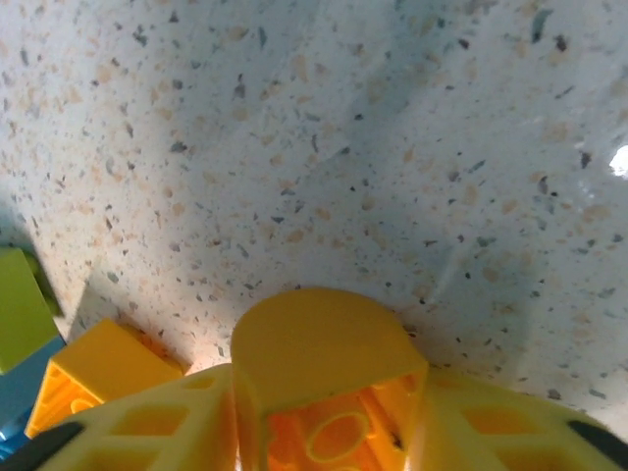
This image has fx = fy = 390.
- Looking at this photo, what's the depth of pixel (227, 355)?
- From where the picture was taken, pixel (227, 355) is about 10.8 centimetres away.
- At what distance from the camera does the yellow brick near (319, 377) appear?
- The scene depth at the yellow brick near (319, 377) is 6.5 centimetres.
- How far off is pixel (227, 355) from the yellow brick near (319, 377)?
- Taking depth into account, the yellow brick near (319, 377) and pixel (227, 355) are 5.1 centimetres apart.
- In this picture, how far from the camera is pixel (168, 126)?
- From the viewpoint of this photo, pixel (168, 126) is 8.4 centimetres away.
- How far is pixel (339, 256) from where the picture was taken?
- Looking through the camera, pixel (339, 256) is about 8.4 centimetres away.
